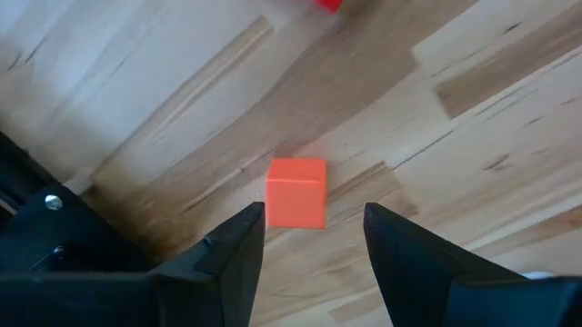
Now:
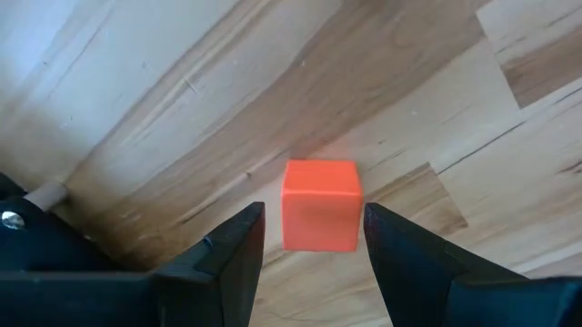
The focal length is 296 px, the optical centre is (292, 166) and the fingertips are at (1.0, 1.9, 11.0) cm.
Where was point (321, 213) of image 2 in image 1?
[297, 195]
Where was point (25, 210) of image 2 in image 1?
[64, 194]
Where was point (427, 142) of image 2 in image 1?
[381, 145]
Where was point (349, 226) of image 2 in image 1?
[320, 208]
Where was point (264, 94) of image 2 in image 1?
[254, 106]
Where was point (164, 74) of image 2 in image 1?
[176, 90]
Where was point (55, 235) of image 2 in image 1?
[85, 217]
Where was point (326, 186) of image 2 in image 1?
[300, 176]
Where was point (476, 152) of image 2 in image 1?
[420, 153]
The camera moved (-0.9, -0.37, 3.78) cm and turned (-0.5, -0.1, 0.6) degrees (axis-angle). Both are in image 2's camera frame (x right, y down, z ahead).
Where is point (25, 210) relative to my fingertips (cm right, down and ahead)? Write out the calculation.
Match in image 1: (64, 194)
Lens distortion: small
Without the rotation = (64, 194) rotated by (0.5, 0.1, -0.6) degrees = (65, 194)
Shift in x = 65 - 25 = 40 px
Pixels from centre = 65 - 292 = -227 px
Depth = (focal length * move right - pixels from centre * move ahead) / shift = (296 * (-0.9) - (-227) * 3.78) / 40 = (-266.4 - (-858.06)) / 40 = 591.66 / 40 = 14.8 cm
Right of the camera: about -13.6 cm
Down from the camera: about 2.2 cm
From the fingertips = (right, down, depth) - fingertips = (-13.6, 2.2, 14.8) - (1.0, 1.9, 11.0) = (-14.6, 0.3, 3.8) cm
Would closing now pinch that exact spot? no
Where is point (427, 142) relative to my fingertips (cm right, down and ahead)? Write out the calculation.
Match in image 1: (381, 145)
Lens distortion: small
Without the rotation = (381, 145) rotated by (0.5, 0.1, -0.6) degrees = (381, 141)
Shift in x = 381 - 427 = -46 px
Pixels from centre = 381 - 292 = 89 px
Depth = (focal length * move right - pixels from centre * move ahead) / shift = (296 * (-0.9) - 89 * 3.78) / (-46) = (-266.4 - 336.42) / (-46) = -602.82 / (-46) = 13.1 cm
Right of the camera = (x - centre x) * depth / focal length = (427 - 292) * 13.1 / 296 = 6.0 cm
Down from the camera = (y - centre y) * depth / focal length = (142 - 166) * 13.1 / 296 = -1.1 cm
From the fingertips = (right, down, depth) - fingertips = (6.0, -1.1, 13.1) - (1.0, 1.9, 11.0) = (5.0, -3.0, 2.1) cm
Would closing now pinch that exact spot? no
